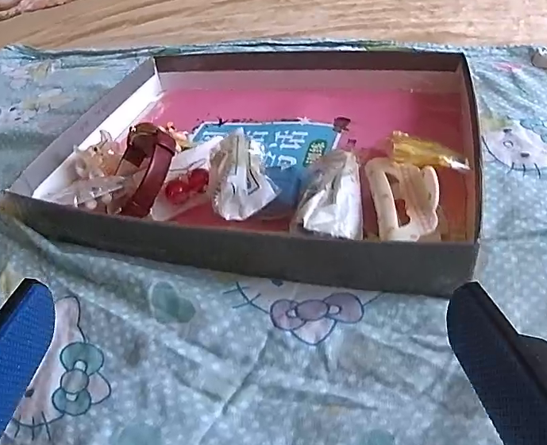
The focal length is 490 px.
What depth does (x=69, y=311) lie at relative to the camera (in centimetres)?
27.2

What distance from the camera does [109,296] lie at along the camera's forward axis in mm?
275

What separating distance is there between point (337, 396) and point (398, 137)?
0.163 m

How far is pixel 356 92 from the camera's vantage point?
1.353 feet

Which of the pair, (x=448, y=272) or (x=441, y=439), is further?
(x=448, y=272)

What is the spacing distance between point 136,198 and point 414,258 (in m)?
0.173

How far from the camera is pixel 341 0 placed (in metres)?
0.621

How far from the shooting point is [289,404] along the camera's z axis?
0.221 m

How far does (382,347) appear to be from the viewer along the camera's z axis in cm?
23.1

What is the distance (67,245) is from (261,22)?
419 mm

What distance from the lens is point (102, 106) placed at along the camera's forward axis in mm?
403

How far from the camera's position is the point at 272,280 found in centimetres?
27.2

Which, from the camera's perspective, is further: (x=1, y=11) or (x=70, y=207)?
(x=1, y=11)

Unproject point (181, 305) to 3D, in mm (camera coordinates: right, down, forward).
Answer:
(-49, 46, 260)

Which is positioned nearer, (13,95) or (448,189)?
(448,189)

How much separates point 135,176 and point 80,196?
0.165 feet

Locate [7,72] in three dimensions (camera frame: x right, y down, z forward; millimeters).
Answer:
(-391, -209, 613)

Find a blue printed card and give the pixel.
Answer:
(263, 138)
